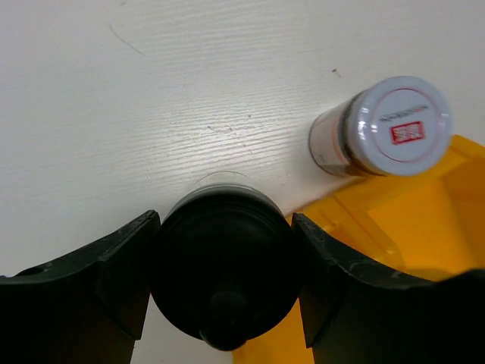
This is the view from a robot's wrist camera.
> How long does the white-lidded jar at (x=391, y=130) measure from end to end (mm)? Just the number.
97
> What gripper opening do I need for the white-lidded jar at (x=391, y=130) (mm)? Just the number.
56
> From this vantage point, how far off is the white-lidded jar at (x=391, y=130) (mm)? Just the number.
178
